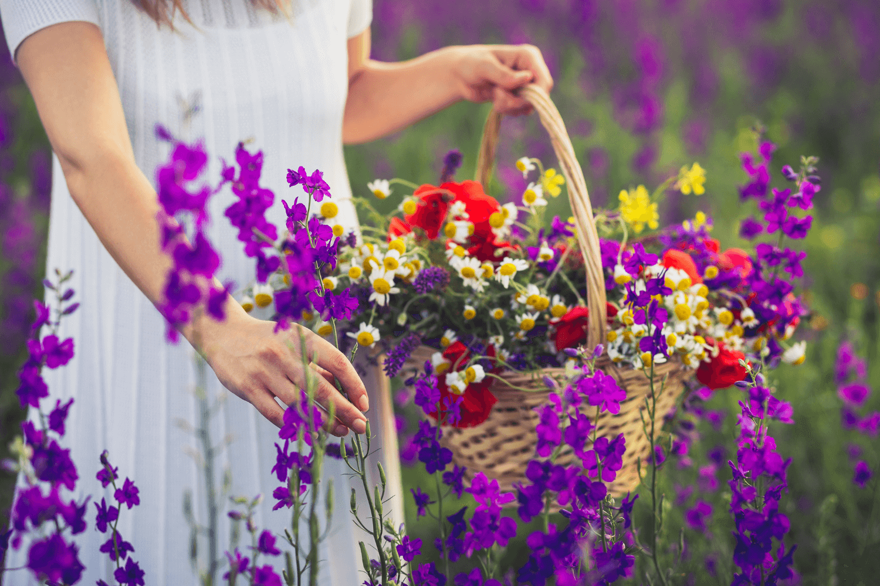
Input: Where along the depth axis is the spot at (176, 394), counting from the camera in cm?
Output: 87.3
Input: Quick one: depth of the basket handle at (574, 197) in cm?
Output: 79.0
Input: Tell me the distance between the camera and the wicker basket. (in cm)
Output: 79.4
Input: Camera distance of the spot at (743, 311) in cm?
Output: 83.8
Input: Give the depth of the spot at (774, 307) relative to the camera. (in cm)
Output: 83.9
